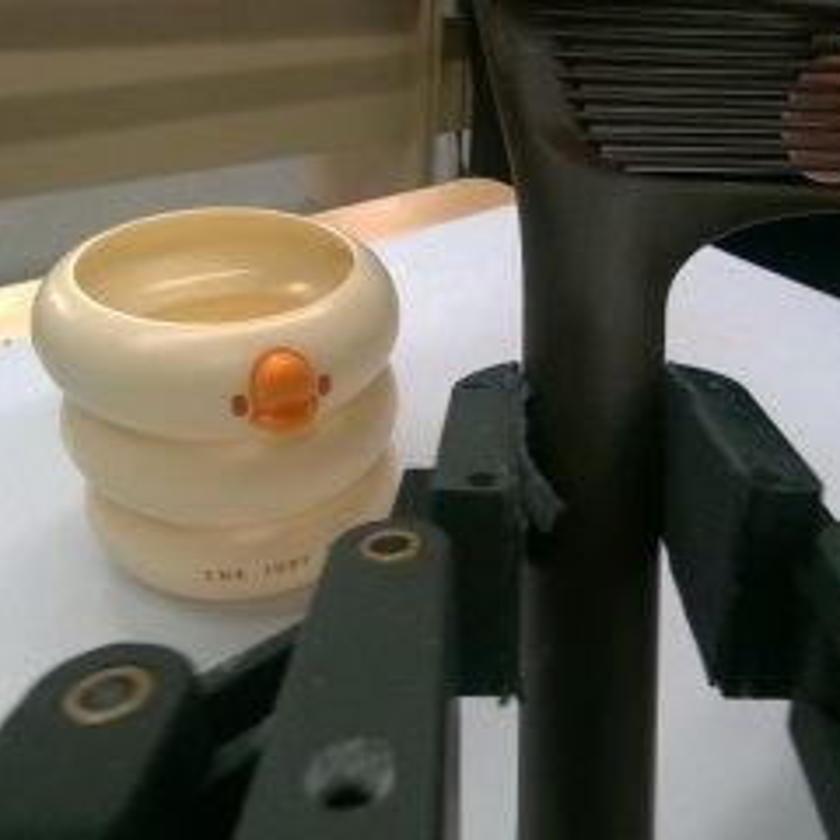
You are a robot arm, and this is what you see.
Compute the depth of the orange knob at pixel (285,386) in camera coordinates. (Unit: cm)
approx. 19.5 centimetres
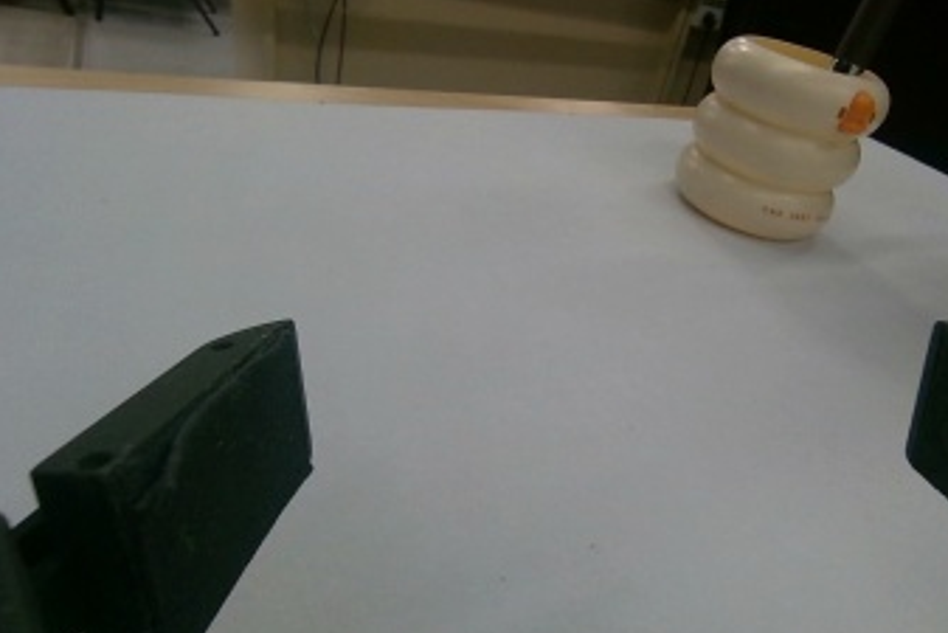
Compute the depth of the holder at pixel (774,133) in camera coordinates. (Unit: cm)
approx. 34.2 centimetres
